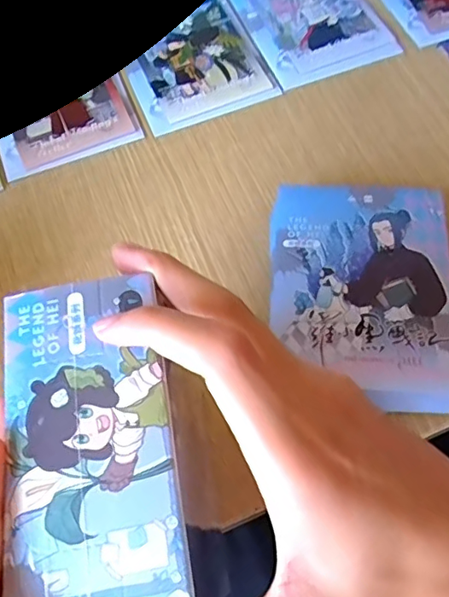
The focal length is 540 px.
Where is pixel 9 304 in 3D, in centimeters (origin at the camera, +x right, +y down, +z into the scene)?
(-7.7, 0.2, 19.8)

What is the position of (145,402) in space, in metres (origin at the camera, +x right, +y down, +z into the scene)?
(-0.026, 0.034, 0.177)

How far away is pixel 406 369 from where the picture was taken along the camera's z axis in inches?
11.72

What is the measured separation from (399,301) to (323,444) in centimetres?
18.0

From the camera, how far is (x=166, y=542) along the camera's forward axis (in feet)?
0.52

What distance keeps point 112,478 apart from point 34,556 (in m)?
0.03

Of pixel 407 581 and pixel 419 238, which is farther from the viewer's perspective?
pixel 419 238

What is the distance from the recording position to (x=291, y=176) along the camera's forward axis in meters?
0.40

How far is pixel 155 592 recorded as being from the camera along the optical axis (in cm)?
15.3

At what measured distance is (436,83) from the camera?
16.89 inches

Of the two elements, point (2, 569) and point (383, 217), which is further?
point (383, 217)

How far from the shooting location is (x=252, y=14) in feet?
1.55

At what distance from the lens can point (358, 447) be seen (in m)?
0.17

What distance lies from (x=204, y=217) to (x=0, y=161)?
6.49 inches

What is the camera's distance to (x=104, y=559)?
0.16m

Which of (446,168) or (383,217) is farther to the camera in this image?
(446,168)

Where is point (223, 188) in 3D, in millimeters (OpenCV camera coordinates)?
(-1, -81, 402)

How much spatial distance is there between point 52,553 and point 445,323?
242 mm

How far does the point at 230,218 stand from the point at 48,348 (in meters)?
0.23

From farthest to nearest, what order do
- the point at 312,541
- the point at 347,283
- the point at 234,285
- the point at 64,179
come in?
the point at 64,179, the point at 234,285, the point at 347,283, the point at 312,541

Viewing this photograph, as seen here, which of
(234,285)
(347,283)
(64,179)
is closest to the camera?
(347,283)

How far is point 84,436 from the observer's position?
0.17 metres

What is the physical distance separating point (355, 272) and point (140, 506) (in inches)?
8.28
